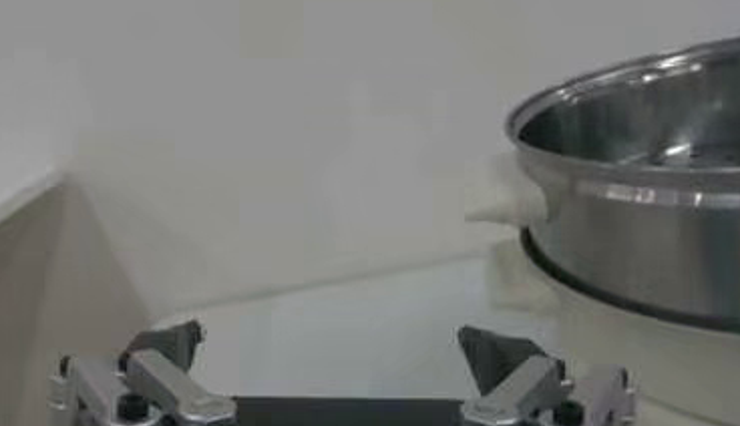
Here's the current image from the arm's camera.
What's the z-distance of the surface at 204,59 from the camera in cm?
70.8
Compute the depth of the surface at 280,41 in camera coordinates. (in cm)
70.1
How far back from the lens is the surface at 25,157 in cm?
74.6
What distance is the surface at 660,111 from the camera at in cm?
49.2
Kindly provide the distance between the surface at 25,157 and the surface at 660,111. (in cm)
66.7
What's the camera's distance to the surface at 141,278 in cm?
78.8
